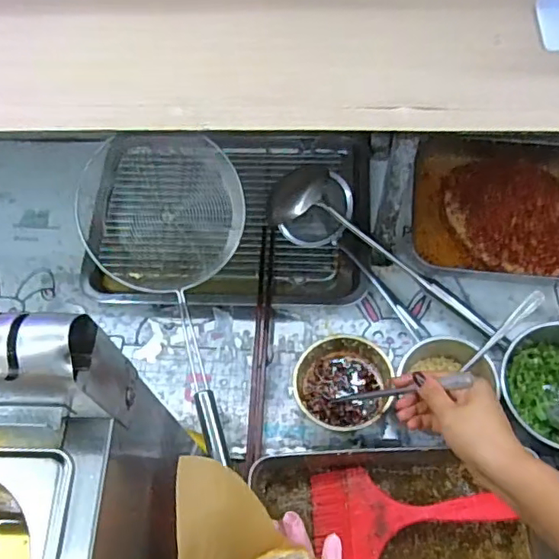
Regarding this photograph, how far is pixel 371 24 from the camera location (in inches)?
22.51

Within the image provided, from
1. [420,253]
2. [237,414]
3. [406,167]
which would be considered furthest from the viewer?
[420,253]

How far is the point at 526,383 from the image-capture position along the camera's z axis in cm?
59.8

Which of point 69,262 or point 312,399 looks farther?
point 69,262

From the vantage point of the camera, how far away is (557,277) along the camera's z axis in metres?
0.672

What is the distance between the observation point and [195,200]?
0.718 m

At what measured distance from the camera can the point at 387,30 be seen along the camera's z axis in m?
0.563

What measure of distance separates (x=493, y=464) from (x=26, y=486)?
334 mm

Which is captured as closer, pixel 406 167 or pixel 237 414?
pixel 406 167

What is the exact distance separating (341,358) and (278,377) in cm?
7.6

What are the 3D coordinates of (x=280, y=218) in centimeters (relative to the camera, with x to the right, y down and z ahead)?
(0.3, -7.0, 71.2)

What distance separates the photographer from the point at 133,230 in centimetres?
73.5

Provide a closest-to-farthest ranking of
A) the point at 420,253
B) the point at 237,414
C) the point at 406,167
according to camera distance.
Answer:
the point at 406,167 → the point at 237,414 → the point at 420,253

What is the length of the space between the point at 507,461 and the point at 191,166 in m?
0.489

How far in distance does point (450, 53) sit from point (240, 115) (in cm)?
19.8

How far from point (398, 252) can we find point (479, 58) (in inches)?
10.47

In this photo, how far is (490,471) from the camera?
0.435 m

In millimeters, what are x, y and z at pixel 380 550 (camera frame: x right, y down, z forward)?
(99, 267, 531)

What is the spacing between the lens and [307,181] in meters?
0.704

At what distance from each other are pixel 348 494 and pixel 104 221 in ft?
1.454

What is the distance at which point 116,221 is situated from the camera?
0.737m

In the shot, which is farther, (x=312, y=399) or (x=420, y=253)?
(x=420, y=253)

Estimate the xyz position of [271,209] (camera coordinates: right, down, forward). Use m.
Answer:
(-0.008, -0.082, 0.719)
